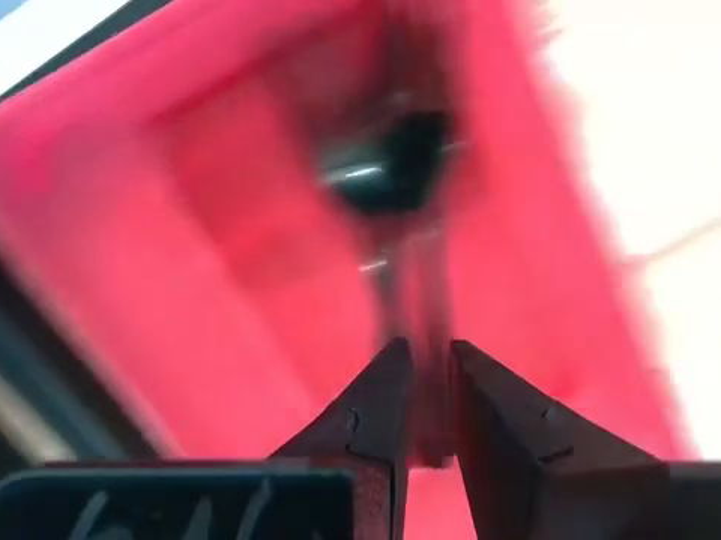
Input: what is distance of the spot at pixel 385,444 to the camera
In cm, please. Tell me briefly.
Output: 6.1 cm, roughly.
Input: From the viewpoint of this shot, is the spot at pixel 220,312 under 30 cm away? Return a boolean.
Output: True
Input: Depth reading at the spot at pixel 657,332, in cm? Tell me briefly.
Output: Its depth is about 18.2 cm.
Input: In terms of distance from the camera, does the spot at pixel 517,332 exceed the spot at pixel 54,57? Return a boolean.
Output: True
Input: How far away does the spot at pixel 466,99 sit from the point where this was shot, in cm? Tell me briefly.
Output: Somewhere near 16.0 cm.
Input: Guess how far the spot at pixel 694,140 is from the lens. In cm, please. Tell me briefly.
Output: Depth: 16.0 cm.
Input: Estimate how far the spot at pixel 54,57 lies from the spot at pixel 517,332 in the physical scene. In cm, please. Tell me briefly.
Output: Estimated: 18.0 cm.
